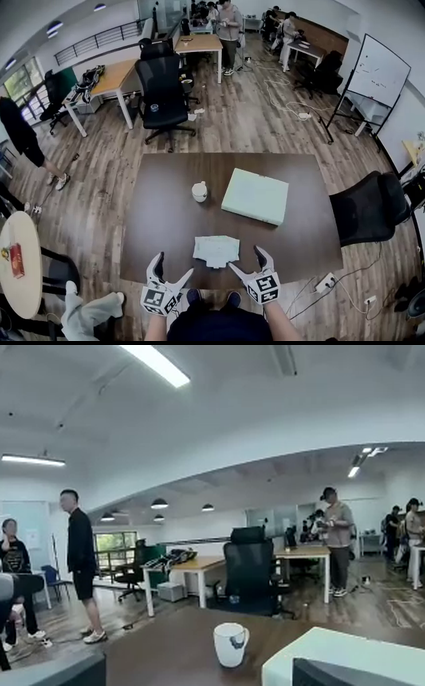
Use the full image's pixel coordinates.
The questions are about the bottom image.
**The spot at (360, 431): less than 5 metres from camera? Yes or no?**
Yes

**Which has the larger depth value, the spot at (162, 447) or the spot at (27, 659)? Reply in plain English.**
I think the spot at (162, 447).

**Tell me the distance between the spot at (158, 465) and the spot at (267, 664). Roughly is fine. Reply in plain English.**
4.1 metres or so.

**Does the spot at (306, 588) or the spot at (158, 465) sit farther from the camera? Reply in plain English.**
The spot at (158, 465), I'd say.

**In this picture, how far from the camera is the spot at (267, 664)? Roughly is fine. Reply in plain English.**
Approximately 0.3 metres.

